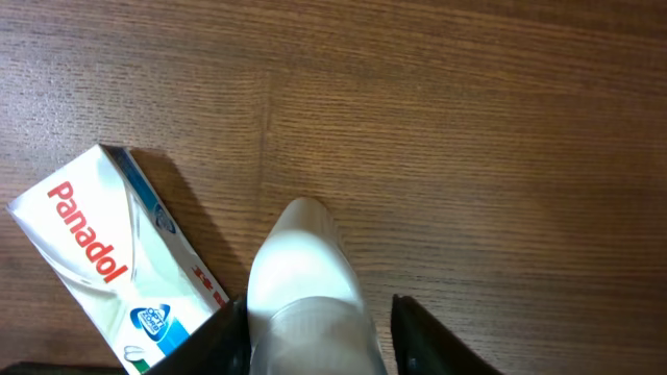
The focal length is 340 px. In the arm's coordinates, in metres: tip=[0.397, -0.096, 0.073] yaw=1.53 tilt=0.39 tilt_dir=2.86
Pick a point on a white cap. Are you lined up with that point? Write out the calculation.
White cap: at (307, 281)
Where the gripper would land: (329, 310)
Gap right in the picture ≈ -0.007 m
Gap up in the picture ≈ 0.013 m
Picture right, in the arm's axes = (cos(yaw), sin(yaw)) = (cos(1.53), sin(1.53)) = (0.041, 0.999)
Picture up, in the arm's axes = (-sin(yaw), cos(yaw)) = (-0.999, 0.041)
Move = gap right × picture right + gap up × picture up = -0.007 × (0.041, 0.999) + 0.013 × (-0.999, 0.041) = (-0.013, -0.006) m
Goal = tip + move = (0.397, -0.096) + (-0.013, -0.006) = (0.384, -0.102) m
Length of the move = √((-0.013)² + (-0.006)²) = 0.014 m
Lined up (within 0.02 m)? 0.014 < 0.02, so yes
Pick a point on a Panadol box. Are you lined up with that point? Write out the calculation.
Panadol box: at (105, 261)
Where the gripper would land: (329, 310)
Gap right in the picture ≈ -0.091 m
Gap up in the picture ≈ -0.001 m
Picture right, in the arm's axes = (cos(yaw), sin(yaw)) = (cos(1.53), sin(1.53)) = (0.041, 0.999)
Picture up, in the arm's axes = (-sin(yaw), cos(yaw)) = (-0.999, 0.041)
Move = gap right × picture right + gap up × picture up = -0.091 × (0.041, 0.999) + (-0.001) × (-0.999, 0.041) = (-0.003, -0.091) m
Goal = tip + move = (0.397, -0.096) + (-0.003, -0.091) = (0.394, -0.187) m
Length of the move = √((-0.003)² + (-0.091)²) = 0.091 m
Lined up (within 0.02 m)? 0.091 ≥ 0.02, so no
